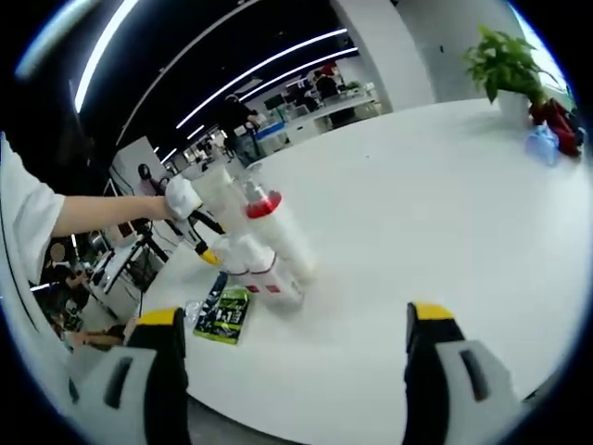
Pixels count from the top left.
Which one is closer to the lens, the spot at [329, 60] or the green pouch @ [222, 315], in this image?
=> green pouch @ [222, 315]
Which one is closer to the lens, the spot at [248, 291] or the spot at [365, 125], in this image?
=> spot at [248, 291]
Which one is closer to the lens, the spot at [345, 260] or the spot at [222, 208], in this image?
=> spot at [222, 208]
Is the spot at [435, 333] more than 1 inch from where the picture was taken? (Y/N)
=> Y
